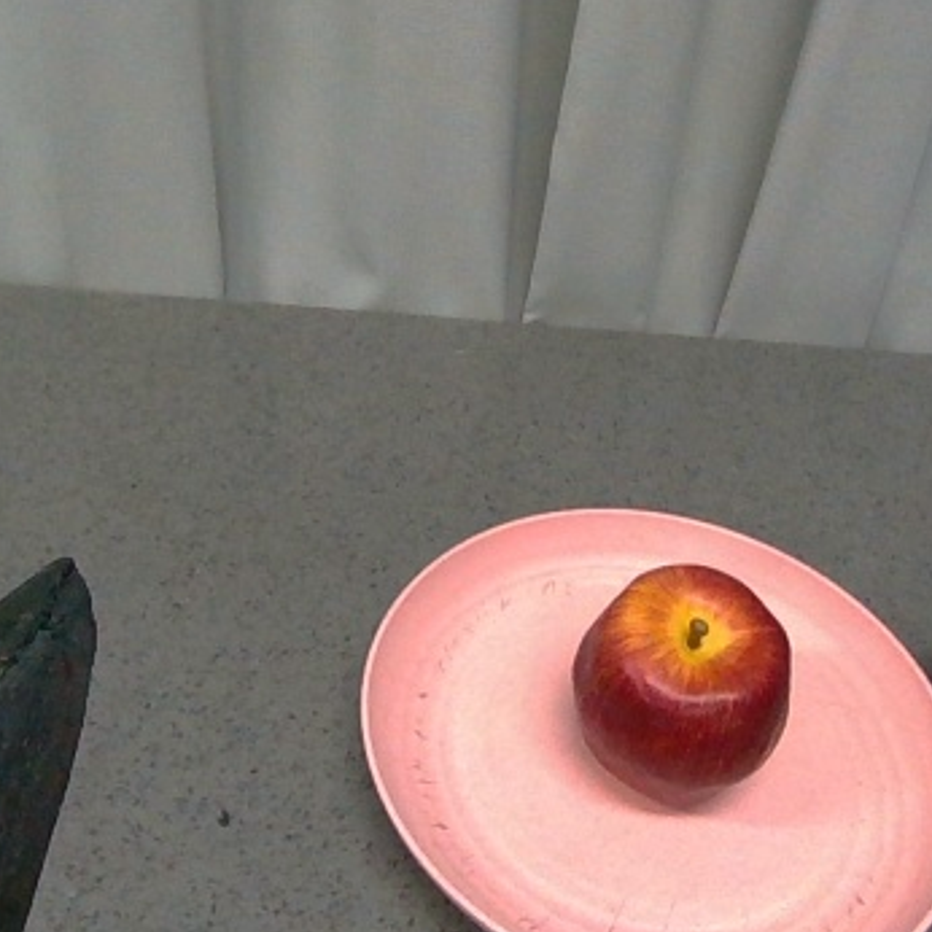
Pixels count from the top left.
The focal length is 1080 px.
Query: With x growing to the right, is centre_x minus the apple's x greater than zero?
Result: No
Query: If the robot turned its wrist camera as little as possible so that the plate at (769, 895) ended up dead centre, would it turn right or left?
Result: Right
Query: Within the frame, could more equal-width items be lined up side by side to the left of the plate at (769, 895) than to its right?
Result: Yes
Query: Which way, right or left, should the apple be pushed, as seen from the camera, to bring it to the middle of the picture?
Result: Left
